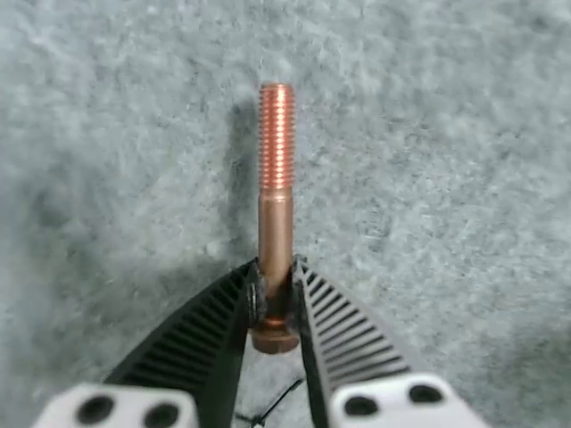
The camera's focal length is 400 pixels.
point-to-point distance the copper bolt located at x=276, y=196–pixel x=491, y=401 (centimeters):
12.8
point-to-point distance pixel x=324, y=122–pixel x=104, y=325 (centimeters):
11.5
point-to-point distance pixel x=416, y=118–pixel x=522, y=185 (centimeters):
4.2
